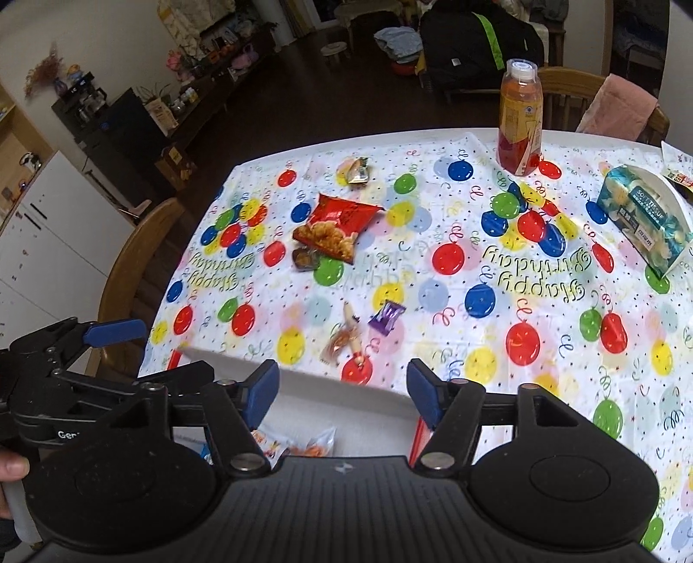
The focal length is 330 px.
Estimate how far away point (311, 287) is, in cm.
45.2
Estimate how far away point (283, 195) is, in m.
0.574
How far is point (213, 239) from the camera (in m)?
0.574
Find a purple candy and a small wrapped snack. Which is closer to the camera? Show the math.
Purple candy: at (386, 317), depth ≈ 39.2 cm
Small wrapped snack: at (355, 170), depth ≈ 50.3 cm
Comparison: 39.2 < 50.3
Answer: purple candy
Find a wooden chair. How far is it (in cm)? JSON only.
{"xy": [139, 269], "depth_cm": 66.2}
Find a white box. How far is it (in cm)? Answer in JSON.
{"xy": [347, 412], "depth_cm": 34.9}
